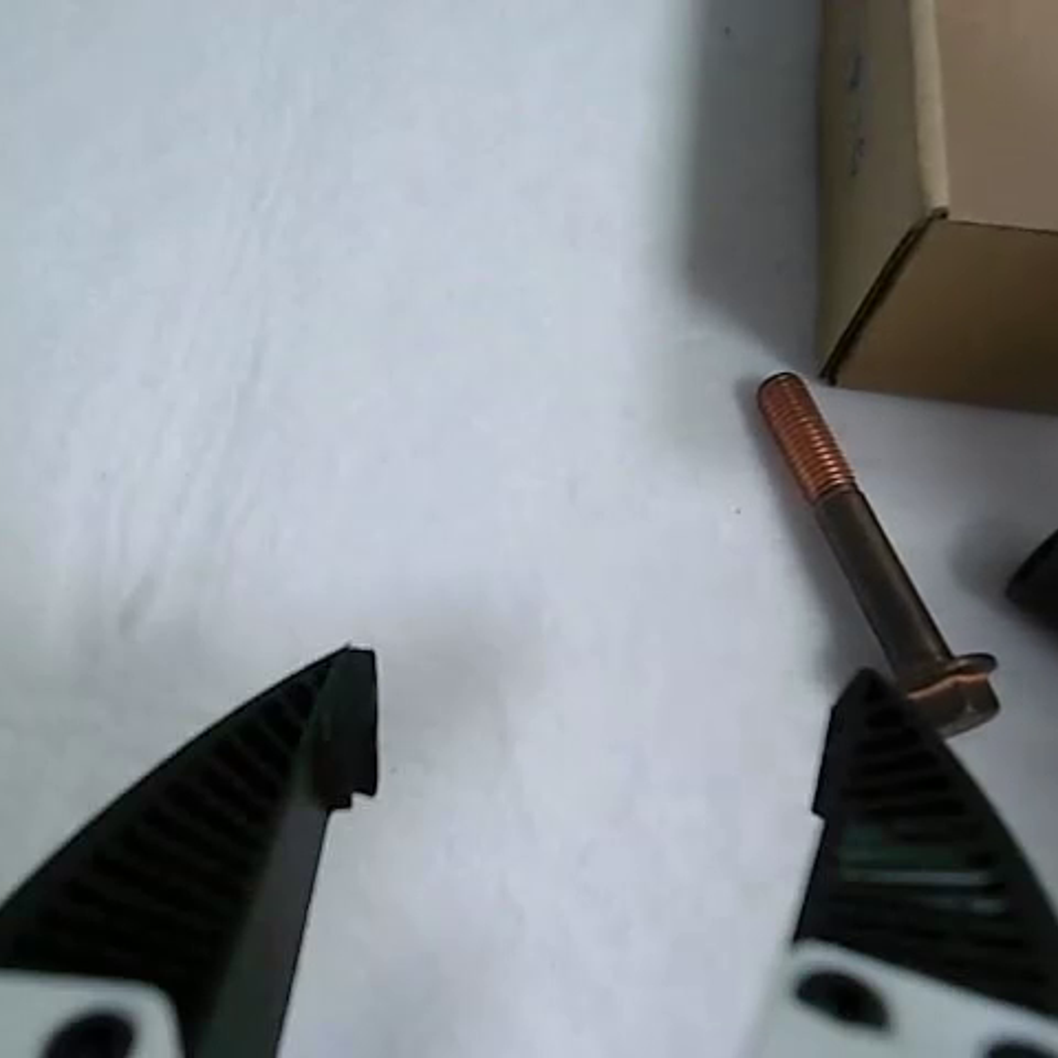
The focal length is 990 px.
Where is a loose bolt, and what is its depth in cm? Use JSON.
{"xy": [869, 554], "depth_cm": 18.4}
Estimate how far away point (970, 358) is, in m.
0.195
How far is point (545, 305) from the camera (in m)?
0.223
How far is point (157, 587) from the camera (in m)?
0.195
